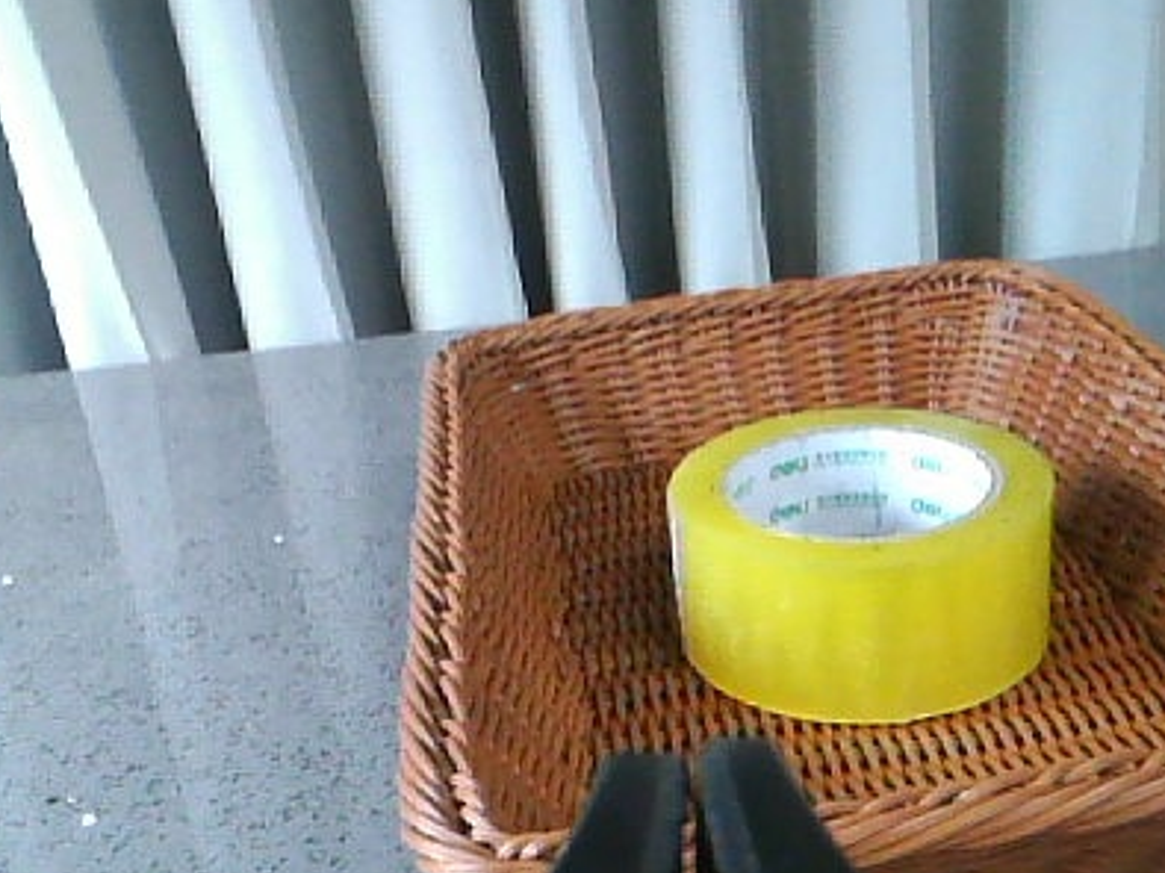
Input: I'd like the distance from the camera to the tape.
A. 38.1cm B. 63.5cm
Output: A
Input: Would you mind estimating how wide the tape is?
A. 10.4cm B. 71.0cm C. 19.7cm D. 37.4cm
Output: A
